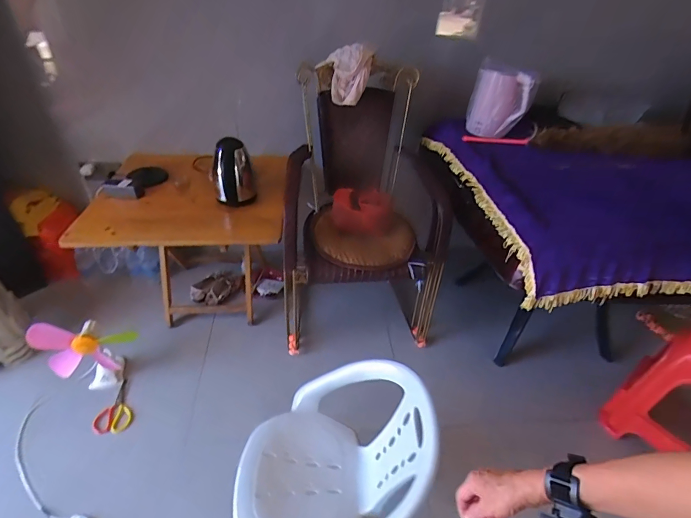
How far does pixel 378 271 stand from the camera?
1357 millimetres

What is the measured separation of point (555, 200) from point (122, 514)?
5.254 ft

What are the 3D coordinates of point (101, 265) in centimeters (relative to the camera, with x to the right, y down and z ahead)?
(-109.9, 3.1, 178.9)

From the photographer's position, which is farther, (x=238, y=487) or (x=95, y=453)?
(x=95, y=453)

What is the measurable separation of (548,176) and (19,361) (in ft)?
6.519

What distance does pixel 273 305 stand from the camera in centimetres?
182.0

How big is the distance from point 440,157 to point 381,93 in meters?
0.313

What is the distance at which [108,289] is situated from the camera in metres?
1.881

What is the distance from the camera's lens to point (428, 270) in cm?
139.8

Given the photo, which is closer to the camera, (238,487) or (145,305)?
(238,487)

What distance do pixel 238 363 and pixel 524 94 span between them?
1.458m

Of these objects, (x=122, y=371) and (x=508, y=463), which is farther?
(x=122, y=371)

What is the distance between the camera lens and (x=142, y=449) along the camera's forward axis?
4.242 feet

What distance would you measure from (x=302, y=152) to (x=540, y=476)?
1.286 m

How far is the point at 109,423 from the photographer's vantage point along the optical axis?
52.12 inches

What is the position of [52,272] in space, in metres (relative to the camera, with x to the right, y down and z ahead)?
(-1.292, 0.060, 1.751)

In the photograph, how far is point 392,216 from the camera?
4.758ft

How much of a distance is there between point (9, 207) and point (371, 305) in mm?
1535

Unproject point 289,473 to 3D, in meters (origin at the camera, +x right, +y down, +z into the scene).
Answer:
(-0.138, 0.526, 0.973)

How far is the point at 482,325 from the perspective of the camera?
1.614 m

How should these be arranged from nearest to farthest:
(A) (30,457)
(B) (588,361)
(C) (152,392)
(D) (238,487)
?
(D) (238,487) → (A) (30,457) → (C) (152,392) → (B) (588,361)

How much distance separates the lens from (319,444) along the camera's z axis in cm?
103.5

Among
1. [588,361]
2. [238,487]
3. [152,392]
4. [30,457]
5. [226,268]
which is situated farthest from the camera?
[226,268]
